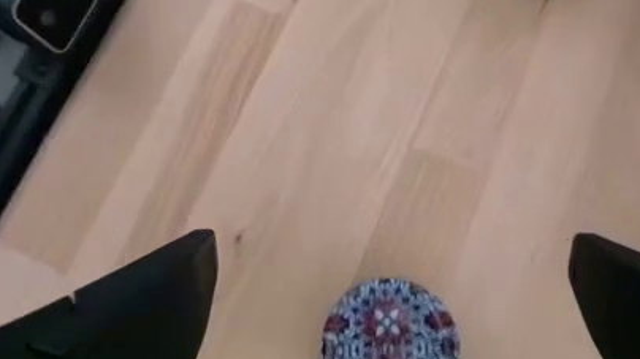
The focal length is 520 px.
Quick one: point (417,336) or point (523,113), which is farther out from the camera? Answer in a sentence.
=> It's point (523,113).
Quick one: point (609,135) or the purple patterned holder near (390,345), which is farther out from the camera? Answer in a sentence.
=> It's point (609,135).
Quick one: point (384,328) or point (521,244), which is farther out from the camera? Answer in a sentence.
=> It's point (521,244).
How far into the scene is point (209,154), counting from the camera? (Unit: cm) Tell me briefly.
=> Roughly 28.9 cm from the viewpoint.
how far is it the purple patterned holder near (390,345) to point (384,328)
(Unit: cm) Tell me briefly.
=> 0.8 cm
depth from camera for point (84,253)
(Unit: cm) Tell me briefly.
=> 28.2 cm or so.
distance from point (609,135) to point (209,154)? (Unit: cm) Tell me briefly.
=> About 22.4 cm.
